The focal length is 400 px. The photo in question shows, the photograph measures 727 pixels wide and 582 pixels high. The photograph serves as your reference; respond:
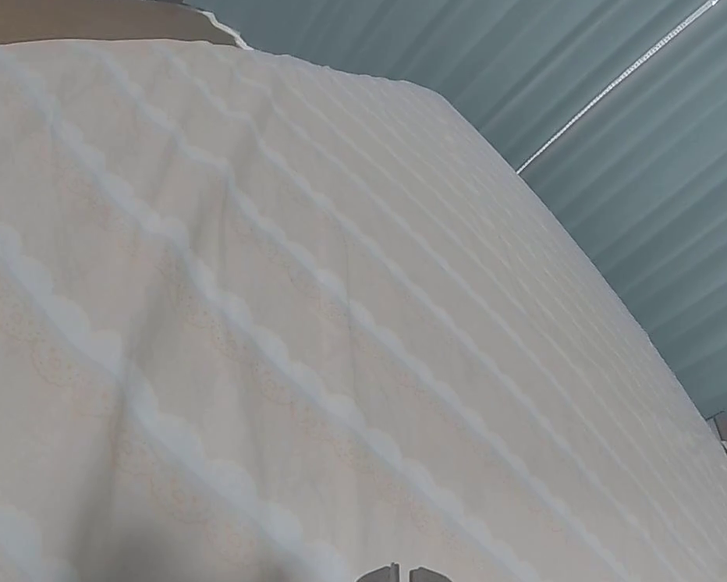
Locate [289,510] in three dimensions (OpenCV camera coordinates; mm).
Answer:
(-36, 97, 165)

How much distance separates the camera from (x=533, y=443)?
31.4 cm

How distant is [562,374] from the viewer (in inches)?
17.22

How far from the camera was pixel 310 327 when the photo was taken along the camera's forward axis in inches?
9.84

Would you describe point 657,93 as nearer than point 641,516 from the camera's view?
No

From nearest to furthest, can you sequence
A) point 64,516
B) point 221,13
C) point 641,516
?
point 64,516
point 641,516
point 221,13

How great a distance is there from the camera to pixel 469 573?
193mm

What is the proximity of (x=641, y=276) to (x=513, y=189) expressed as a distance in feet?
2.575

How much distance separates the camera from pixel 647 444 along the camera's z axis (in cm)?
50.5

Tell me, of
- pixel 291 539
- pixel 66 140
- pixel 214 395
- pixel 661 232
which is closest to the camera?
pixel 291 539

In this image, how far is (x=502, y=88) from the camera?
1.303 m

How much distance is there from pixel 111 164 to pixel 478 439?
314 millimetres

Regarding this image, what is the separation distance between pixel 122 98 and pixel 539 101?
1340 millimetres

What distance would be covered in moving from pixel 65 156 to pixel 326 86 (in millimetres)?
416

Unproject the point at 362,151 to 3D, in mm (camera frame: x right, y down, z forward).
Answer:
(-3, -166, 483)

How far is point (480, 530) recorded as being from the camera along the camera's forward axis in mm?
219

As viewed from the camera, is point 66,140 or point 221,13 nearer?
point 66,140

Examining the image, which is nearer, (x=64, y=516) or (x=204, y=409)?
(x=64, y=516)

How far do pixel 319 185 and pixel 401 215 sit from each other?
0.327 ft

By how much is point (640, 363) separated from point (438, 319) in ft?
2.278

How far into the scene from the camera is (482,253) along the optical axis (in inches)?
20.06

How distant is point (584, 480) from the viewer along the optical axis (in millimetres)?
329

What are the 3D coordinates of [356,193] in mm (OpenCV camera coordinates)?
(-7, -95, 401)
